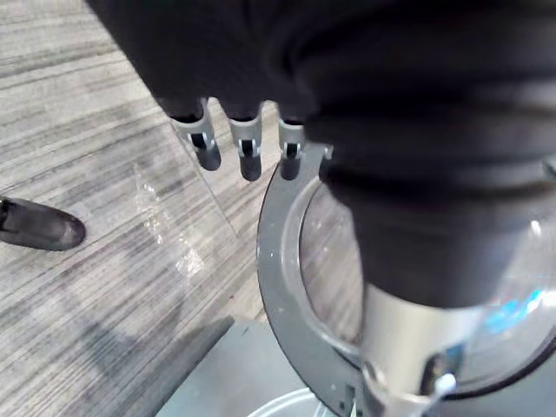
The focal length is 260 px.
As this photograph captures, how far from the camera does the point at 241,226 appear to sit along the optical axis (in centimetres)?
68.5

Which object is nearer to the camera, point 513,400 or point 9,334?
point 513,400

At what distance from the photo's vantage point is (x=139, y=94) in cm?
52.8

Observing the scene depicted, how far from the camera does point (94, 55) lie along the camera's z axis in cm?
47.7

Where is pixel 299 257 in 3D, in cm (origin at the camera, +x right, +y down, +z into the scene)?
(1.9, 5.8, 36.9)

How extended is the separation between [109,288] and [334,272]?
408 millimetres

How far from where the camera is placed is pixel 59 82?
440 mm

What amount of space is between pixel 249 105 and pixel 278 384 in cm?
45.4

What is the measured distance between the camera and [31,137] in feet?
1.35

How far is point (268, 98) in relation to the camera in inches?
2.93

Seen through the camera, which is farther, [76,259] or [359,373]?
[76,259]

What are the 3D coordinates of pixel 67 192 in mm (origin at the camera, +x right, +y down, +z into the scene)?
(-365, -40, 438)

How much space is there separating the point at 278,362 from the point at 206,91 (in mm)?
477

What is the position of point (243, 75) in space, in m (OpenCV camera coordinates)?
(-0.011, -0.036, 0.068)

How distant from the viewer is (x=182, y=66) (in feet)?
0.22

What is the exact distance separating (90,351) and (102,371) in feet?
0.14

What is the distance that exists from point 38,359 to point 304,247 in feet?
1.46

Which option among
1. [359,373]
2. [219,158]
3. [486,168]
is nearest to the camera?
[486,168]

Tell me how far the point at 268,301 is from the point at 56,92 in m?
0.50

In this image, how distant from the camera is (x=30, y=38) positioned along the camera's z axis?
16.36 inches

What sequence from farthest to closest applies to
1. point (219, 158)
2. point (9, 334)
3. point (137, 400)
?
point (137, 400) > point (9, 334) > point (219, 158)

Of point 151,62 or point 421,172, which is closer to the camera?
point 421,172

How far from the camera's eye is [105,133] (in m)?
0.48
